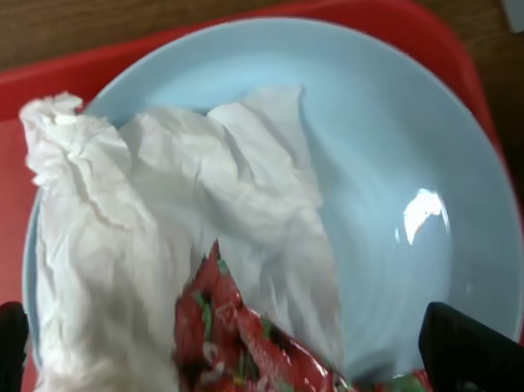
- Looking down the gripper's axis, how far ahead of the tips is the plate located at (415, 153) in cm?
- 8.2 cm
- sideways + vertical offset from gripper axis to the plate located at (415, 153)
Report lengths in cm.
- right 7.7 cm, up 1.0 cm
